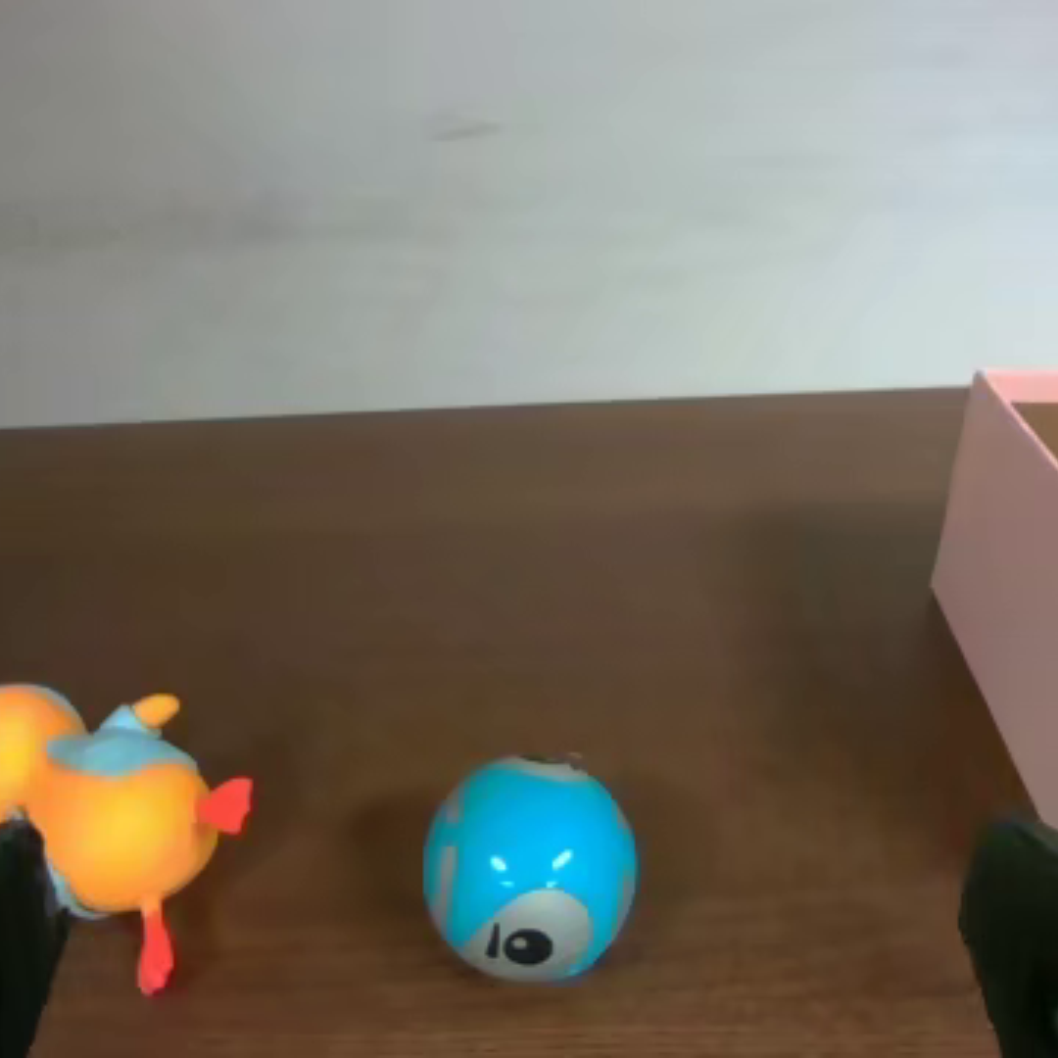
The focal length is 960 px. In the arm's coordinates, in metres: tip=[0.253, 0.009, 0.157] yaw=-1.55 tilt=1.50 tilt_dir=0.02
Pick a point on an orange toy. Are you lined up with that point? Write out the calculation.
Orange toy: at (110, 792)
Going straight down, the gripper lands: below the image
Error right in the image ~ -0.122 m
Error up in the image ~ 0.134 m
Image right, in the arm's axes = (cos(yaw), sin(yaw)) = (cos(-1.55), sin(-1.55)) = (0.021, -1.000)
Image up, in the arm's axes = (-sin(yaw), cos(yaw)) = (1.000, 0.021)
Move = error right * image right + error up * image up = -0.122 * (0.021, -1.000) + 0.134 * (1.000, 0.021) = (0.131, 0.125) m
New position = tip + move = (0.253, 0.009) + (0.131, 0.125) = (0.384, 0.134) m
Length of the move = sqrt(0.131**2 + 0.125**2) = 0.181 m
Lined up (within 0.02 m)? 0.181 >= 0.02, so no
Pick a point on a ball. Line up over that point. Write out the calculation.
Ball: at (527, 839)
Going straight down, the gripper lands: below the image
Error right in the image ~ -0.003 m
Error up in the image ~ 0.106 m
Image right, in the arm's axes = (cos(yaw), sin(yaw)) = (cos(-1.55), sin(-1.55)) = (0.021, -1.000)
Image up, in the arm's axes = (-sin(yaw), cos(yaw)) = (1.000, 0.021)
Move = error right * image right + error up * image up = -0.003 * (0.021, -1.000) + 0.106 * (1.000, 0.021) = (0.106, 0.005) m
New position = tip + move = (0.253, 0.009) + (0.106, 0.005) = (0.359, 0.014) m
Length of the move = sqrt(0.106**2 + 0.005**2) = 0.106 m
Lined up before moving (within 0.02 m)? 0.106 >= 0.02, so no
